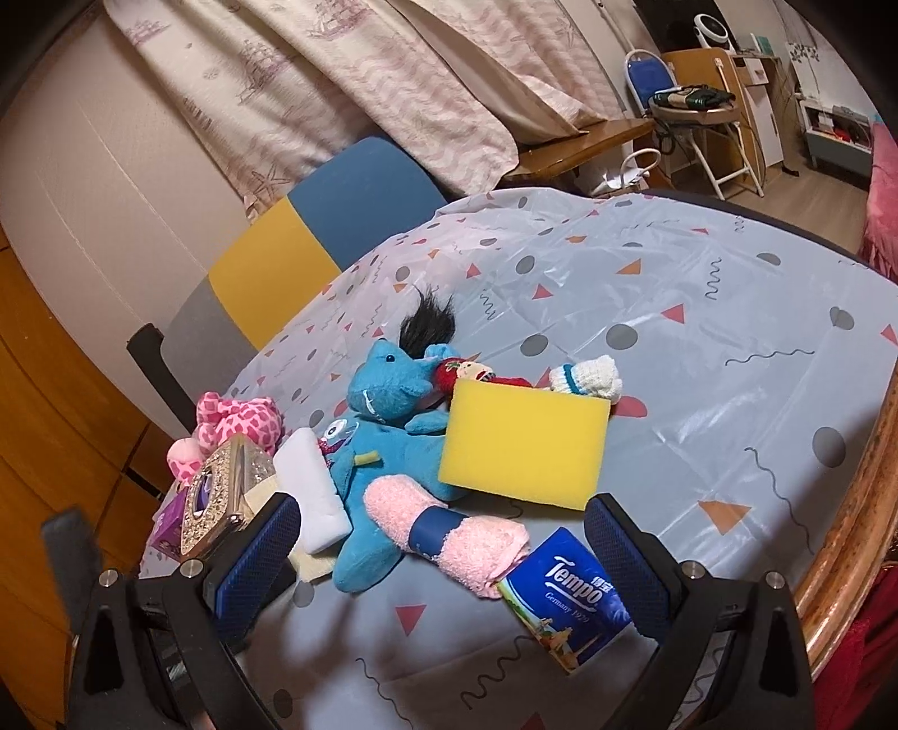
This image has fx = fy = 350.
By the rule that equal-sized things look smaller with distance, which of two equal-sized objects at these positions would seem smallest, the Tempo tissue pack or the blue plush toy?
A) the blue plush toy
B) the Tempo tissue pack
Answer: A
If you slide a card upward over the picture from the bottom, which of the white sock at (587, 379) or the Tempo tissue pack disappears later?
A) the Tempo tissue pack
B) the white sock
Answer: B
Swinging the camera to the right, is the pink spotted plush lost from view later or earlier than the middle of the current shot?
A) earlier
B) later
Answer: A
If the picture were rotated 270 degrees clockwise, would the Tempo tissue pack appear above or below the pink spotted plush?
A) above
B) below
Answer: A
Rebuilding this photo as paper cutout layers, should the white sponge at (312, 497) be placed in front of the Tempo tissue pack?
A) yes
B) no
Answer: B
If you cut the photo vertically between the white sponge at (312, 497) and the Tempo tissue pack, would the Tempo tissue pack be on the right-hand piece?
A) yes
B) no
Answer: A
